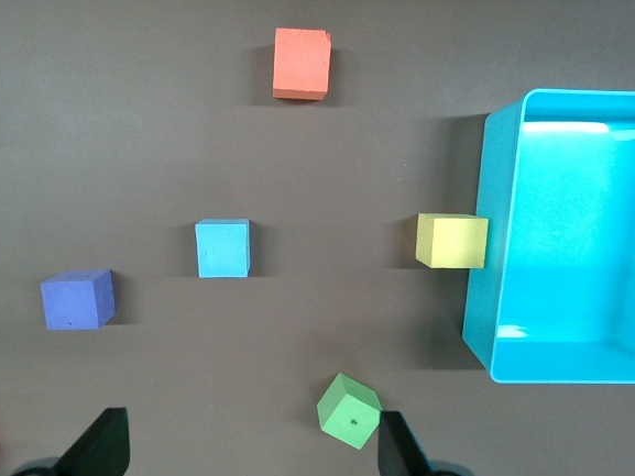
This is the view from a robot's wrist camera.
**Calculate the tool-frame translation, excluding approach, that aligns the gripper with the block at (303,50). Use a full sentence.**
Aligning the claw with the block at (303,50) in the gripper's frame takes 3.2cm to the right and 25.3cm up.

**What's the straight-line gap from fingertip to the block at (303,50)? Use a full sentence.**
Measured at the fingertips, my distance to the block at (303,50) is 40.6cm.

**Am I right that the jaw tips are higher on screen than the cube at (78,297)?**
No.

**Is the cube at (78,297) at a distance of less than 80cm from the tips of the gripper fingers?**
Yes.

